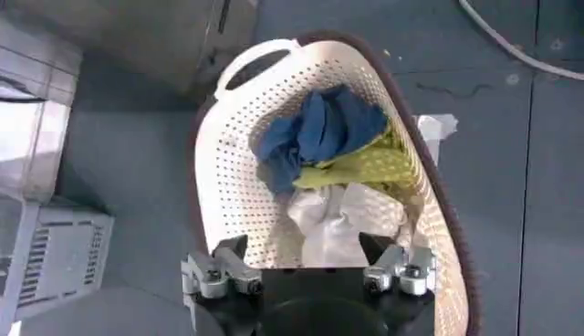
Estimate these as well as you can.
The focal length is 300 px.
**please estimate depth for pixel (181, 194)
(Unit: millimetres)**
522 mm

